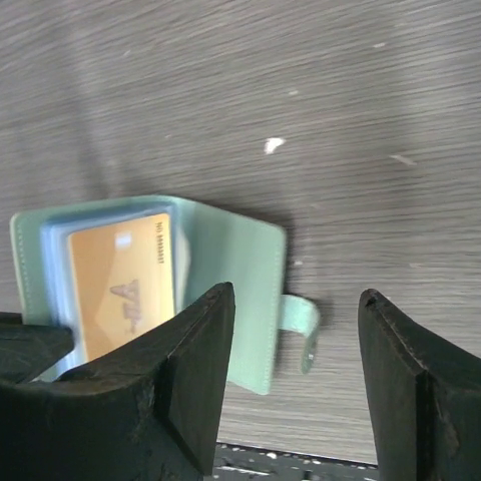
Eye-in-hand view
Input: Sideways distance, fingertips to the gold card? Roughly is fine.
Output: Left: 91mm.
Input: Estimate how far from the lens the gold card is. Roughly is fine.
Output: 225mm.
